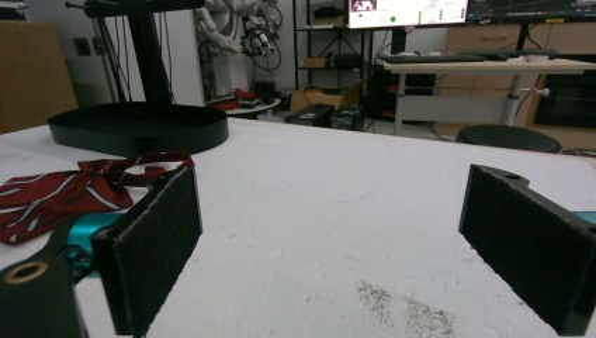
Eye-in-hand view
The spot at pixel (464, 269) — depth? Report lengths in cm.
18.4 centimetres
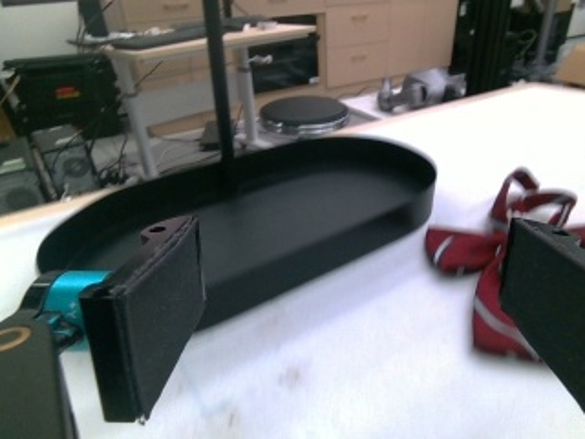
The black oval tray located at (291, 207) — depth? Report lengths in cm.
33.9 centimetres
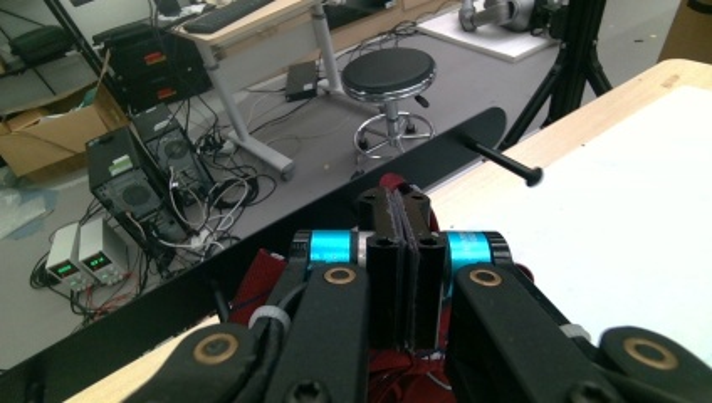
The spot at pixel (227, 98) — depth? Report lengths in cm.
158.3 centimetres
